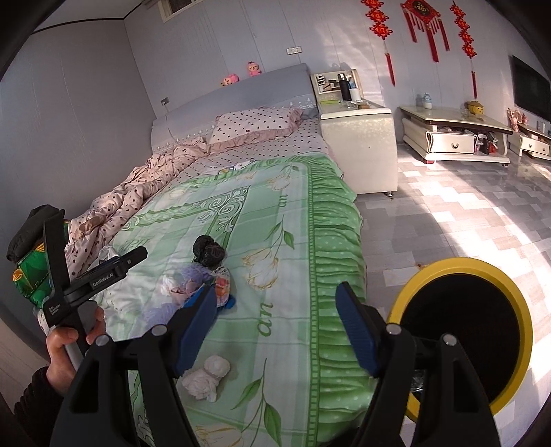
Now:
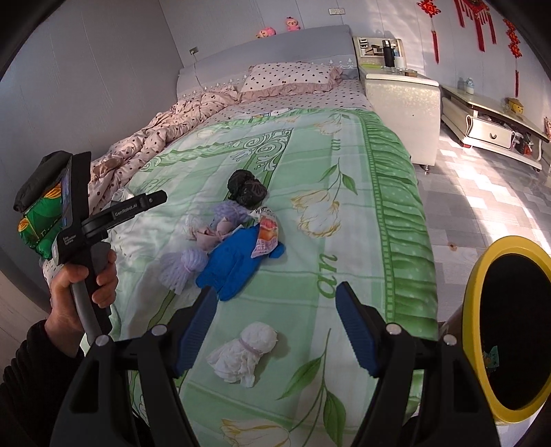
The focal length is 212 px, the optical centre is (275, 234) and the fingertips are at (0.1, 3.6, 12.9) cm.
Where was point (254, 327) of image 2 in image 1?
[211, 359]
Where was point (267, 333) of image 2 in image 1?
[219, 362]
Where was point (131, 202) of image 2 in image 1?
[108, 270]
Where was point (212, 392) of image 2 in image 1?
[188, 406]
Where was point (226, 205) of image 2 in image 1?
[191, 268]
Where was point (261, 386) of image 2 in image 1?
[221, 401]
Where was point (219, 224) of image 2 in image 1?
[187, 284]
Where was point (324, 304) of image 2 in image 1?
[262, 341]
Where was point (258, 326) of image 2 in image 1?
[214, 358]
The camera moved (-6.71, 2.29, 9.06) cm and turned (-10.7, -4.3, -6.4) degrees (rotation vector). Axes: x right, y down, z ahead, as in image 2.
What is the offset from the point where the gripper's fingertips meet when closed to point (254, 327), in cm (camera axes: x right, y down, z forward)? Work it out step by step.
In image 1: (211, 359)
Lens distortion: too large to triangulate
Depth ≈ 20.0 cm
Right of the camera ≈ -2.1 cm
Down from the camera ≈ 9.5 cm
From the fingertips = (right, down, depth) − fingertips = (-2.1, 9.5, 20.0) − (0.1, 3.6, 12.9) = (-2.2, 5.9, 7.1) cm
Between the fingers? no
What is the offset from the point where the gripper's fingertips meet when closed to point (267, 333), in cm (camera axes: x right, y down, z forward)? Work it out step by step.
In image 1: (219, 362)
Lens distortion: too large to triangulate
Depth ≈ 19.7 cm
Right of the camera ≈ -0.8 cm
Down from the camera ≈ 10.0 cm
From the fingertips = (right, down, depth) − fingertips = (-0.8, 10.0, 19.7) − (0.1, 3.6, 12.9) = (-0.9, 6.4, 6.8) cm
Between the fingers? no
